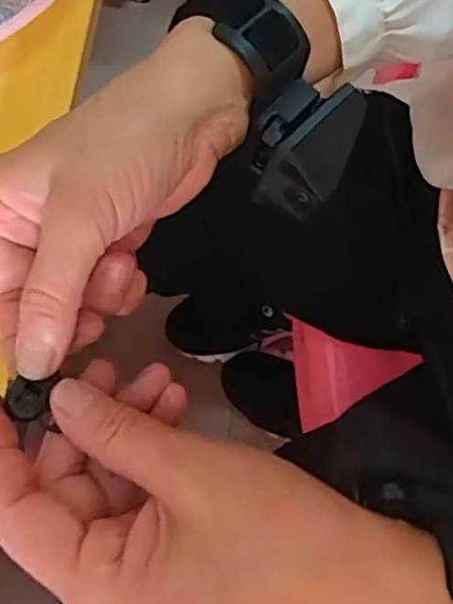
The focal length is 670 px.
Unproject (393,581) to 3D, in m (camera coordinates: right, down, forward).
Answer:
(0.053, 0.087, 0.224)

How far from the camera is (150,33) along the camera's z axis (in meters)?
1.026

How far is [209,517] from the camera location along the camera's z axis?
0.215m

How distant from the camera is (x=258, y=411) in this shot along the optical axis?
0.770 metres

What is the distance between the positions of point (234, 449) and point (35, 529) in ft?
0.218

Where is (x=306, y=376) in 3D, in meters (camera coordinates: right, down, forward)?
(0.065, 0.057, 0.549)

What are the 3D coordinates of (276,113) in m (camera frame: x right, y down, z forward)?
(0.021, -0.079, 0.268)

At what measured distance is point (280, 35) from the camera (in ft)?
0.841

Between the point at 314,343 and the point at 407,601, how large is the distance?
33.3 cm

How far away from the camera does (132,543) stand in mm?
218

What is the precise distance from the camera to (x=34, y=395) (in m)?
0.247

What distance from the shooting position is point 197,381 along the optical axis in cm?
83.2

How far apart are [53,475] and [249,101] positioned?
0.514 ft

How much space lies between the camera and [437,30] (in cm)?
30.1

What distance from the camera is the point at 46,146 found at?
244 millimetres

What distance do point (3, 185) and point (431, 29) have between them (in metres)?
0.207
